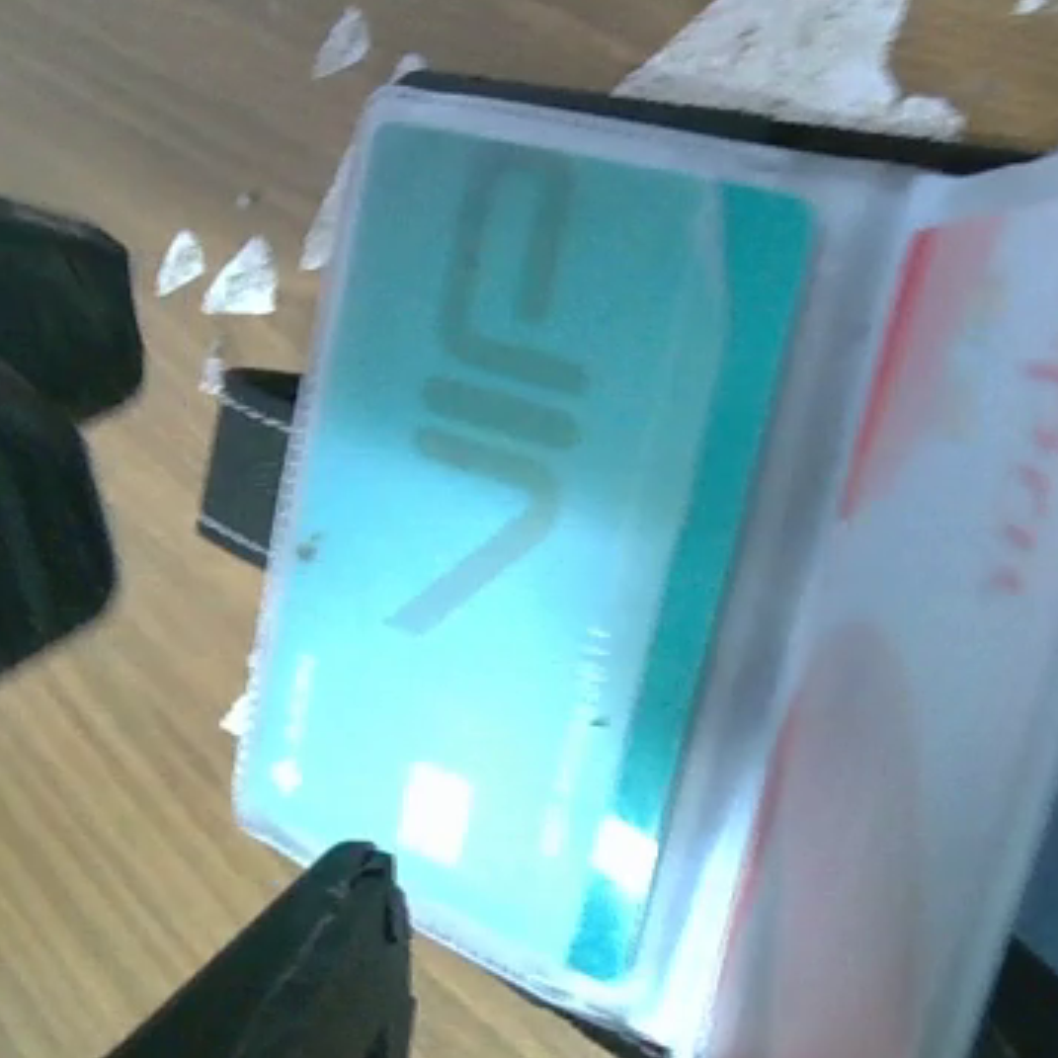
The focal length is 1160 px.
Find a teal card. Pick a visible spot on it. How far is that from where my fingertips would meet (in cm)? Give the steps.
Where the fingertips would meet: pixel (621, 904), depth: about 9.6 cm
Teal card: pixel (540, 389), depth: about 12.3 cm
Forward = object depth - fingertip depth = 12.3 - 9.6 = 2.7 cm
Right of the fingertips: about -0.8 cm
Down from the fingertips: about -4.5 cm
Straight-line distance = sqrt(forward^2 + right^2 + down^2) = sqrt(2.7^2 + (-0.8)^2 + (-4.5)^2) = 5.3 cm
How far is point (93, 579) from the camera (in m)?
0.068
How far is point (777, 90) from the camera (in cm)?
12.3
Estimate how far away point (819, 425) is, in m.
0.112
